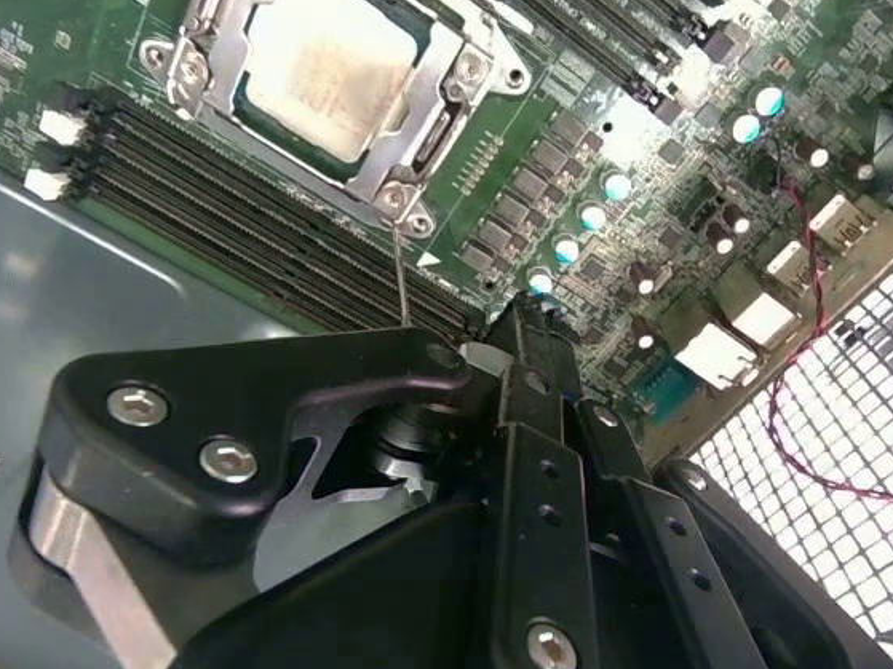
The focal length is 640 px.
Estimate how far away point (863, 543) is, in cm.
14.7
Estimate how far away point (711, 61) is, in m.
0.172
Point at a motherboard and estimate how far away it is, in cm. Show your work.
Position in the image: (588, 150)
Endpoints: (85, 213), (876, 213)
Size in the image = 876 - 85 = 791 px
Actual size ~ 26.1 cm
Depth = focal length * actual size / size in the image = 640 * 26.1 / 791 = 21.1 cm
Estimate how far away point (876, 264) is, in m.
0.185
